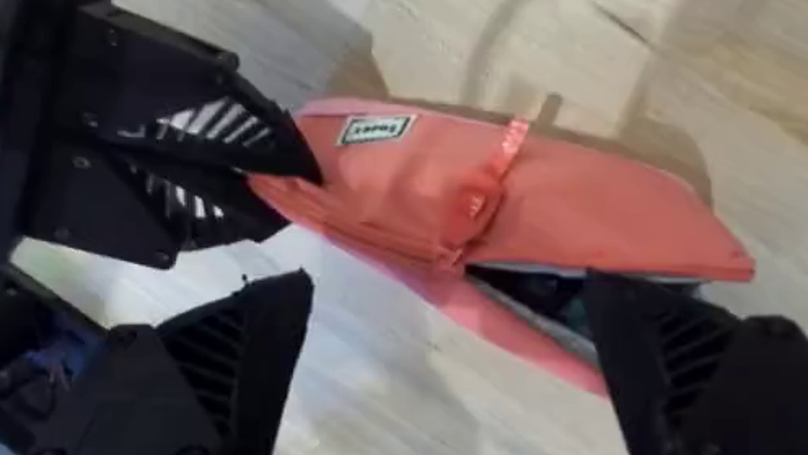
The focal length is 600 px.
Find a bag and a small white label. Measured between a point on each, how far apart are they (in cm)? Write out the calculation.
Bag: at (456, 194), depth ≈ 24.6 cm
Small white label: at (368, 129), depth ≈ 28.2 cm
Offset across the image ≈ 5.3 cm
Depth offset = 28.2 − 24.6 = 3.6 cm
Straight-line distance = √(offset across the image² + depth offset²) = √(5.3² + 3.6²) = 6.4 cm
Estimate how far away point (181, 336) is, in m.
0.15
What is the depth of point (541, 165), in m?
0.25
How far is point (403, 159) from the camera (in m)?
0.26
